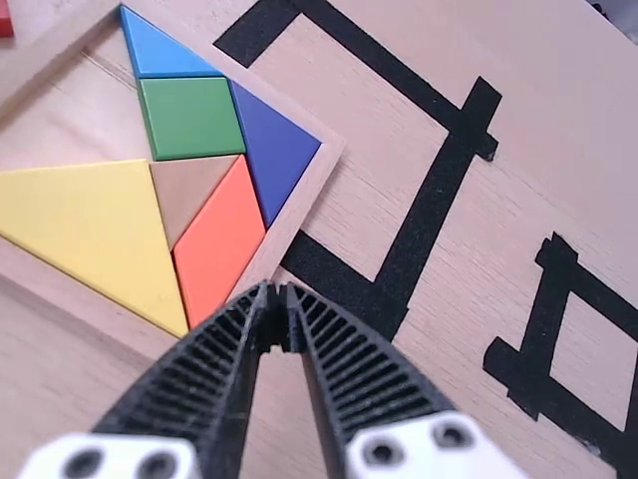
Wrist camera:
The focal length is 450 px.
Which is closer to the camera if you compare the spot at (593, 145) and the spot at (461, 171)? spot at (461, 171)
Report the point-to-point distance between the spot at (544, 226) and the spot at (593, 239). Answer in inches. 1.4
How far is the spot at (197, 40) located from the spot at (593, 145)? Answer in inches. 9.8
